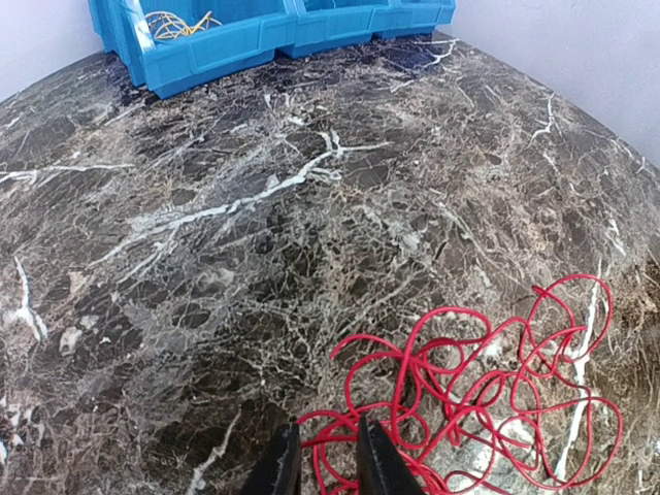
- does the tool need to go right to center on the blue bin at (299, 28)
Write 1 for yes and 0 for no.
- 0
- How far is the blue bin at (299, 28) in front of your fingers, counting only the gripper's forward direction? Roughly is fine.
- Approximately 30 cm.
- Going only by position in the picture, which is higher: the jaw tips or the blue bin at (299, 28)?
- The blue bin at (299, 28).
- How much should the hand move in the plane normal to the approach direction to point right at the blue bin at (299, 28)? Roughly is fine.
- Left: 3 cm and up: 16 cm.
